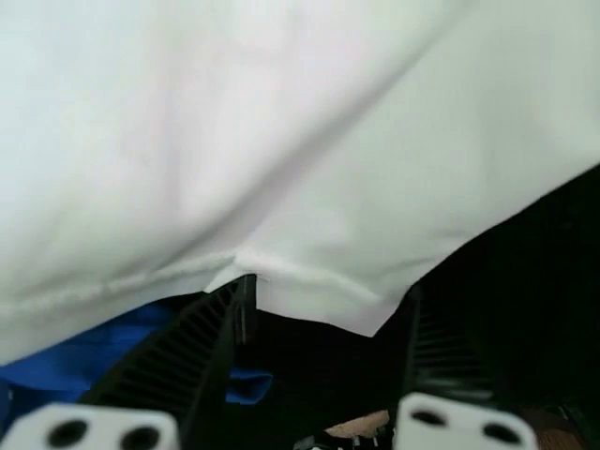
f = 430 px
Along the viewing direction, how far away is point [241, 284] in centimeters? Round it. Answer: Around 14 cm.
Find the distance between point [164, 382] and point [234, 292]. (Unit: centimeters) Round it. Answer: Looks like 4 cm.
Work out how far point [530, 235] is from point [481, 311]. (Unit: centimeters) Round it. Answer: The distance is about 4 cm.
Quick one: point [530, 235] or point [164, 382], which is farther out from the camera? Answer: Point [530, 235], it's more distant.
